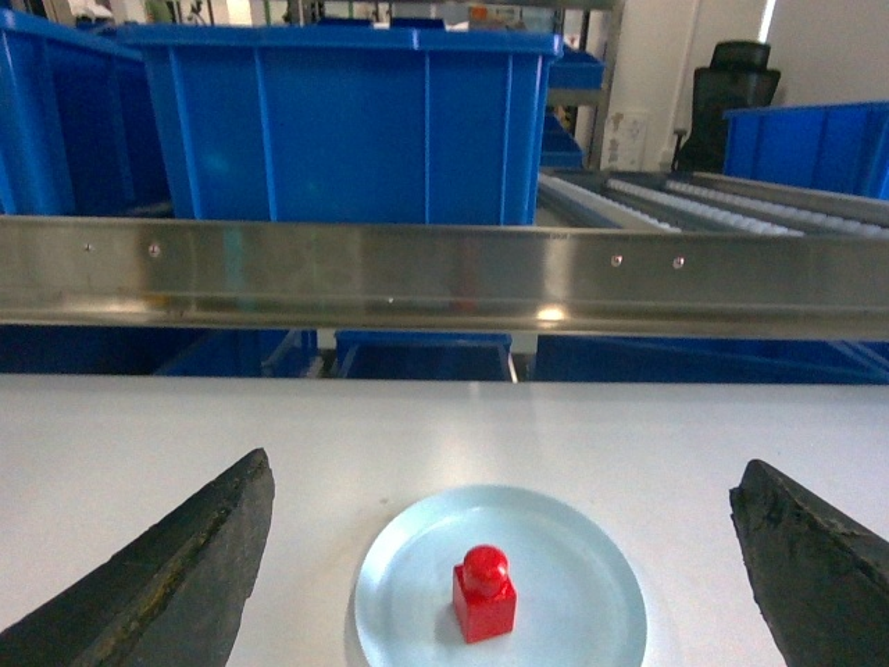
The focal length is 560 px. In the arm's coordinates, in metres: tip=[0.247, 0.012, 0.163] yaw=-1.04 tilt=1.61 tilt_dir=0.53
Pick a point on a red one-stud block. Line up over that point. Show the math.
Red one-stud block: pixel (485, 594)
Where the gripper would land: below the picture
Offset right in the picture: about 0.011 m
Offset up in the picture: about 0.139 m
Picture right, in the arm's axes = (cos(yaw), sin(yaw)) = (cos(-1.04), sin(-1.04)) = (0.506, -0.862)
Picture up, in the arm's axes = (-sin(yaw), cos(yaw)) = (0.862, 0.506)
Move = offset right * picture right + offset up * picture up = 0.011 * (0.506, -0.862) + 0.139 * (0.862, 0.506) = (0.125, 0.061) m
New position = tip + move = (0.247, 0.012) + (0.125, 0.061) = (0.372, 0.073) m
Distance to move = sqrt(0.125^2 + 0.061^2) = 0.139 m
Lined up before moving (within 0.02 m)? 0.139 >= 0.02, so no
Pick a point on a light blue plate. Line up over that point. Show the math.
Light blue plate: pixel (584, 557)
Where the gripper would land: below the picture
Offset right in the picture: about 0.084 m
Offset up in the picture: about 0.198 m
Picture right, in the arm's axes = (cos(yaw), sin(yaw)) = (cos(-1.04), sin(-1.04)) = (0.506, -0.862)
Picture up, in the arm's axes = (-sin(yaw), cos(yaw)) = (0.862, 0.506)
Move = offset right * picture right + offset up * picture up = 0.084 * (0.506, -0.862) + 0.198 * (0.862, 0.506) = (0.213, 0.028) m
New position = tip + move = (0.247, 0.012) + (0.213, 0.028) = (0.460, 0.040) m
Distance to move = sqrt(0.213^2 + 0.028^2) = 0.215 m
Lined up before moving (within 0.02 m)? 0.215 >= 0.02, so no
